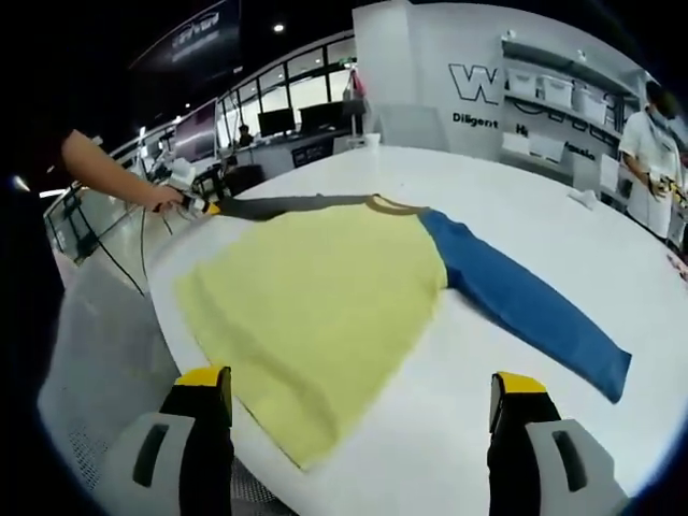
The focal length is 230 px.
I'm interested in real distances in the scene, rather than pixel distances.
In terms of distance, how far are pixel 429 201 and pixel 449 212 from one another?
6.2 cm

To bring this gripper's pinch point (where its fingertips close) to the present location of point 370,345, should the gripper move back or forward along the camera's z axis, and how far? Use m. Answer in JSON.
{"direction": "forward", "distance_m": 0.080}

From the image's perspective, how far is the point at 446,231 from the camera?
35.0 cm

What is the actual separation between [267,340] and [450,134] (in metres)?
2.760

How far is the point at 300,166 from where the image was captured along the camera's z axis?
2.127 meters

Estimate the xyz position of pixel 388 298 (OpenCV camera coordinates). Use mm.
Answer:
(36, 33, 252)

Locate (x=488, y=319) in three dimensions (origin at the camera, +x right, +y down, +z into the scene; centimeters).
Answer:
(14.5, 5.6, 21.6)

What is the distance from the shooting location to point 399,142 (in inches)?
44.57

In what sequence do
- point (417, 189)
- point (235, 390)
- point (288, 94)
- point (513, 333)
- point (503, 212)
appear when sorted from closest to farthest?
point (235, 390)
point (513, 333)
point (503, 212)
point (417, 189)
point (288, 94)

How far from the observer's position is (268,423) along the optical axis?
149mm

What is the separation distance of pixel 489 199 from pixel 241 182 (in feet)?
8.938

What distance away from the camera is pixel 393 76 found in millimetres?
1846

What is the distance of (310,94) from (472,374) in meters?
4.496

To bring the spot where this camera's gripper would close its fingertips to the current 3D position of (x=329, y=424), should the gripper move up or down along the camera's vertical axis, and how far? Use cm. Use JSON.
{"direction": "down", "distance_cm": 6.8}

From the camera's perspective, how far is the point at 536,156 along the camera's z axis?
4.659 feet

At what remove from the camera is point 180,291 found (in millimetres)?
294

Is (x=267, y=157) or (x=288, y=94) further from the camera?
(x=288, y=94)

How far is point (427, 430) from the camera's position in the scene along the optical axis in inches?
5.51

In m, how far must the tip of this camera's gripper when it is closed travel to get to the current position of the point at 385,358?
0.075

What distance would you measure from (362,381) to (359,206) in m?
0.347

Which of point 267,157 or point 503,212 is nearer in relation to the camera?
point 503,212

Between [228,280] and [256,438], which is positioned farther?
[228,280]

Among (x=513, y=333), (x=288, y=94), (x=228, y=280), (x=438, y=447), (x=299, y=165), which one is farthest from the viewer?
(x=288, y=94)

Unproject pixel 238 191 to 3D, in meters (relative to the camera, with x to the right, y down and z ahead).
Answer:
(-1.483, -0.965, 2.453)

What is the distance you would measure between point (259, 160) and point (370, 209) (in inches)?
93.77

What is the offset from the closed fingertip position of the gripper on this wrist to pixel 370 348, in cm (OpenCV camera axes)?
(0.2, 2.0, 7.7)

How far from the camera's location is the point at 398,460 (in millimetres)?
123
